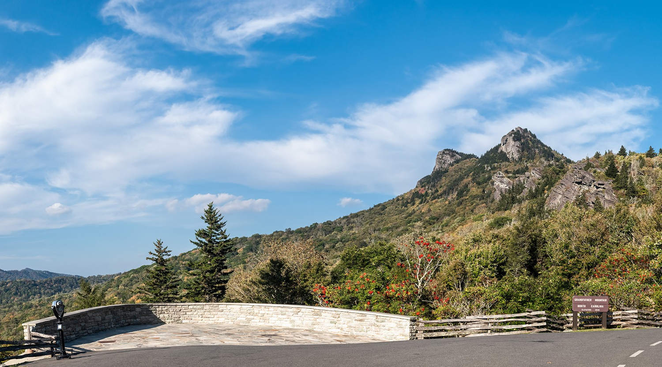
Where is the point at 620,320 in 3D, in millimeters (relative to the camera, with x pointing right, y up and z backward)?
(14869, -7032, -22297)

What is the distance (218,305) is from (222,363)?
37.6 feet

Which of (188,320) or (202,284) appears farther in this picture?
(202,284)

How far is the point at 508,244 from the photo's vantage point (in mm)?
44812

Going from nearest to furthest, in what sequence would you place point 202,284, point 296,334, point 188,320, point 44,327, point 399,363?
point 399,363 → point 44,327 → point 296,334 → point 188,320 → point 202,284

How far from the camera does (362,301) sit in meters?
24.4

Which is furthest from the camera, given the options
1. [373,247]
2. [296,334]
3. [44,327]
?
[373,247]

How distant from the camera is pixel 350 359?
1143 cm

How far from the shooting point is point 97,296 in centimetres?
5122

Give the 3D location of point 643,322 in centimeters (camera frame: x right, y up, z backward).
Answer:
(1559, -691, -2162)

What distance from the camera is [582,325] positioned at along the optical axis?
2219 cm

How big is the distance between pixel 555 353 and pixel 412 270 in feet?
49.3

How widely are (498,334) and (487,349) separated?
20.9 ft

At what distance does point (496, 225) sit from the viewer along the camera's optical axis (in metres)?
77.6

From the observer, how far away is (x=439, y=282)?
27.3 metres

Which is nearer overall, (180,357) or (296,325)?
(180,357)

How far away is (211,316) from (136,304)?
353 cm

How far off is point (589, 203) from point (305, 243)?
56549 mm

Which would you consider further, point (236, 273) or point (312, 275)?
point (236, 273)

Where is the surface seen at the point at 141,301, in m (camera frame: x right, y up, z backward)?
(-21.90, -13.67, -50.12)

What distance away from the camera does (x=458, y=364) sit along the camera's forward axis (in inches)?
411

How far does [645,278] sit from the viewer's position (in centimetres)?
2716

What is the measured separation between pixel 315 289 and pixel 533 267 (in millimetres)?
29498
